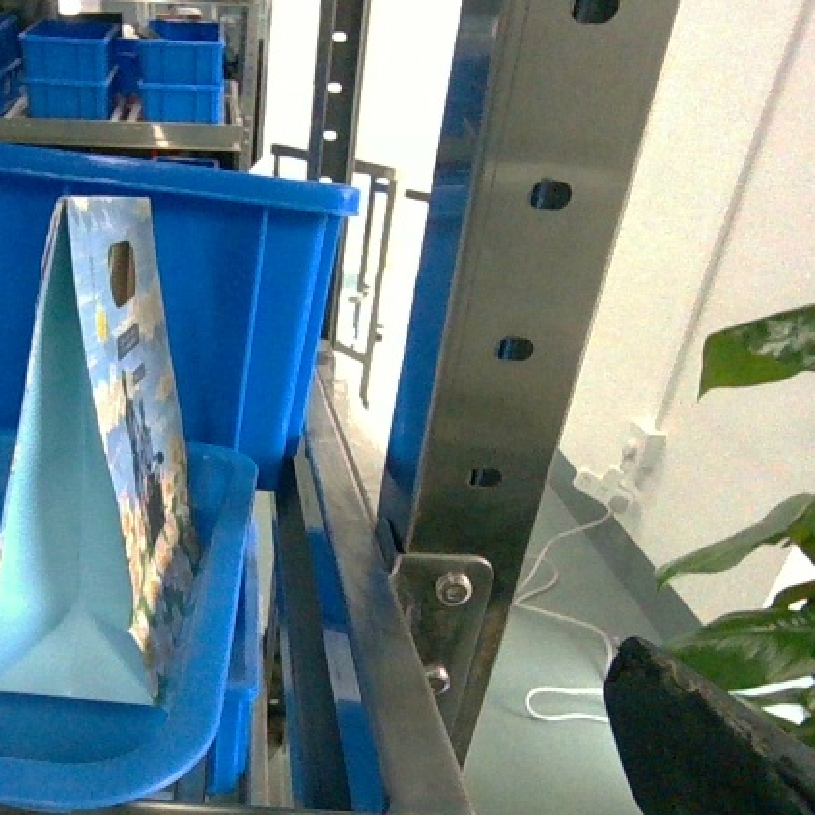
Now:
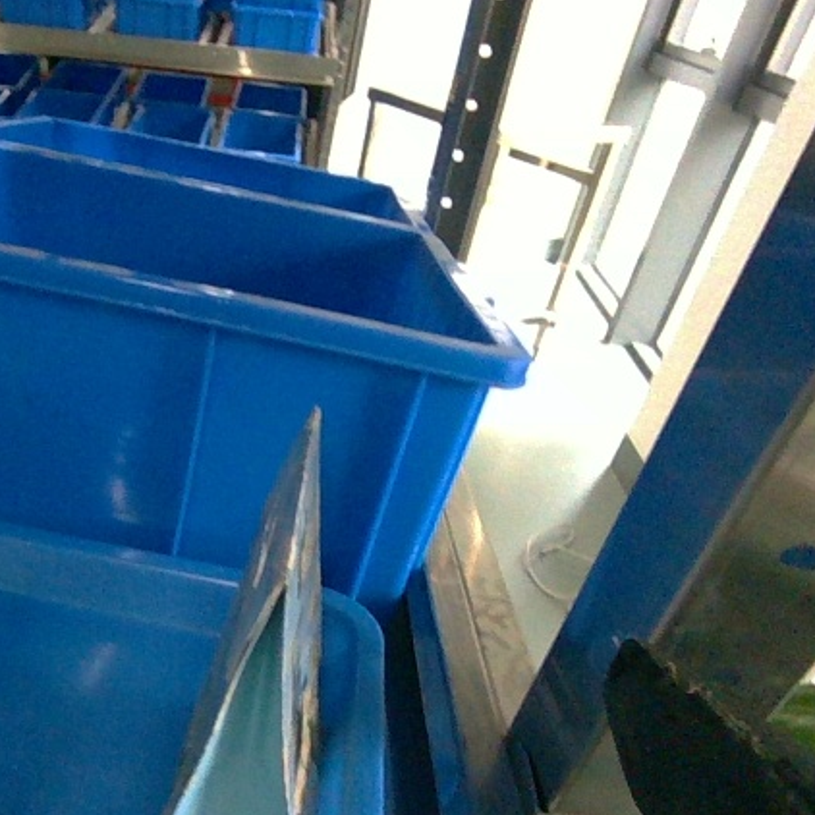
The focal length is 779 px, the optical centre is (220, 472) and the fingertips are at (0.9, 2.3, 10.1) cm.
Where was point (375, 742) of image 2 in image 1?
[243, 526]
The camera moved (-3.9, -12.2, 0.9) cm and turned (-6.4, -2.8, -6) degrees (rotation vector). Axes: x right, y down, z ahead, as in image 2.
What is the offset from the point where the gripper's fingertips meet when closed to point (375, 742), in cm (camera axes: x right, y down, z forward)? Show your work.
In image 1: (243, 526)
Lens distortion: small
Corrected for the turn = (243, 526) rotated by (6.4, 2.8, 6) degrees = (280, 443)
Shift in y = 443 - 742 = -299 px
Pixels from centre = 443 - 472 = -29 px
Depth = (focal length × move down - pixels from centre × move ahead) / shift = (779 × (-12.2) - (-29) × 0.9) / (-299) = (-9503.8 - (-26.1)) / (-299) = -9477.7 / (-299) = 31.7 cm
Right of the camera = (x - centre x) × depth / focal length = (375 - 220) × 31.7 / 779 = 6.3 cm
Down from the camera = (y - centre y) × depth / focal length = (742 - 472) × 31.7 / 779 = 11.0 cm
Offset = (right, down, depth) - fingertips = (6.3, 11.0, 31.7) - (0.9, 2.3, 10.1) = (5.4, 8.7, 21.6) cm
Between the fingers? no
